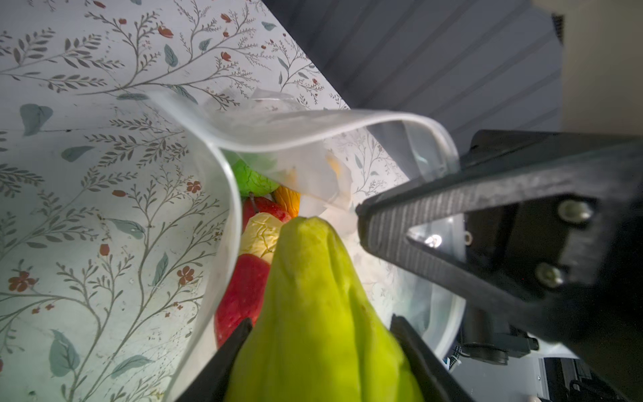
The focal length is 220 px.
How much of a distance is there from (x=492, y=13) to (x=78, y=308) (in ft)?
1.97

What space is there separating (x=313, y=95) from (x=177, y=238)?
32.1cm

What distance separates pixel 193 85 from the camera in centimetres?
29.2

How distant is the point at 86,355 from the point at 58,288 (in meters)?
0.05

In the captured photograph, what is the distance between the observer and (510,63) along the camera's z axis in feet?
1.23

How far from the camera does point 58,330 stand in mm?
171

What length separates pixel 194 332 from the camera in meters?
0.21

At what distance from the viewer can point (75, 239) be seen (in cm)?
19.1

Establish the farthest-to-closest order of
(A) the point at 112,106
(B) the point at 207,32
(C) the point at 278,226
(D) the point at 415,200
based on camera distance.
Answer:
(B) the point at 207,32 → (A) the point at 112,106 → (C) the point at 278,226 → (D) the point at 415,200

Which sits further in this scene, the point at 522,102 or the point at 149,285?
the point at 522,102

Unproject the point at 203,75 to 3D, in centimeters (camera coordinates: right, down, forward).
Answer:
(-16.0, -16.0, 30.6)

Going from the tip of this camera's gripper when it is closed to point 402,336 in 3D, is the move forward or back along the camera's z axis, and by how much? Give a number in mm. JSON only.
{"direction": "back", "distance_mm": 19}

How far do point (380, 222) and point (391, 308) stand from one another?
35.1 centimetres

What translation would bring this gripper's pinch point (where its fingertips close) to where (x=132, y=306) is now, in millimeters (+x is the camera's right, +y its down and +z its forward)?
(-166, 35, 104)

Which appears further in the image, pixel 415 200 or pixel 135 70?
pixel 135 70

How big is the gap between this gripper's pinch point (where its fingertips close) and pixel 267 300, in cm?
3.1

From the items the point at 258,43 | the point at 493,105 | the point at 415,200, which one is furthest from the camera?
the point at 493,105

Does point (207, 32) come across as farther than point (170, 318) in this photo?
Yes

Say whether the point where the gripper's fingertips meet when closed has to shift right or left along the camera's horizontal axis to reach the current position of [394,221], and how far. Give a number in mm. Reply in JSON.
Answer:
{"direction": "right", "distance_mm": 25}

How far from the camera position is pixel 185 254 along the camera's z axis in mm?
232

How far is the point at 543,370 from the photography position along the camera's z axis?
60.7cm

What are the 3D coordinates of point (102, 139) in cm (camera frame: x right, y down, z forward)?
(-21.5, -5.6, 22.1)

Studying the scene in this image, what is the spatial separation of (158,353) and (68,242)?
4.57 inches

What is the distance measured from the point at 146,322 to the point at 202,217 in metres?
0.10

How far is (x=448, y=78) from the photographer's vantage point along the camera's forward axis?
0.42 m

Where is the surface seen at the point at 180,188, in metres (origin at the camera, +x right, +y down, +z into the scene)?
(-0.156, -0.013, 0.247)

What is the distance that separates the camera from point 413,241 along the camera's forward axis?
8.0 cm
